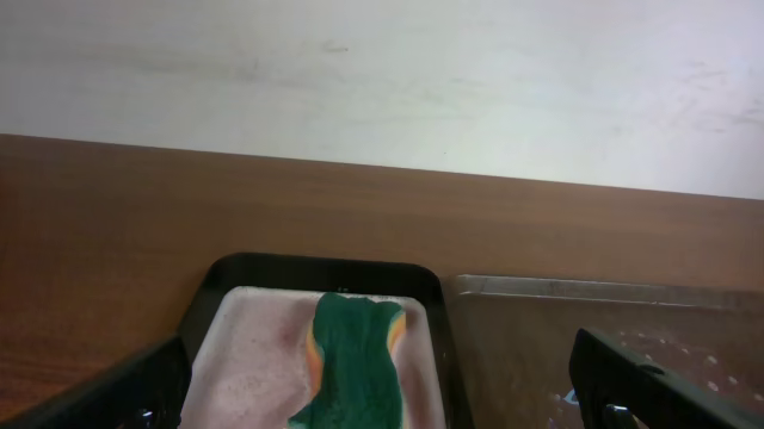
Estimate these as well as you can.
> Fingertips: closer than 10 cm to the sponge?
No.
